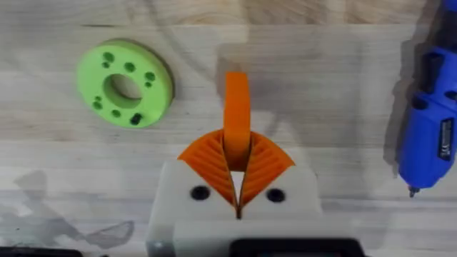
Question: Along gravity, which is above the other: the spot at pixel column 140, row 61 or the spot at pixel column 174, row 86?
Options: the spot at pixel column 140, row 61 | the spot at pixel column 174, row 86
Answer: the spot at pixel column 140, row 61

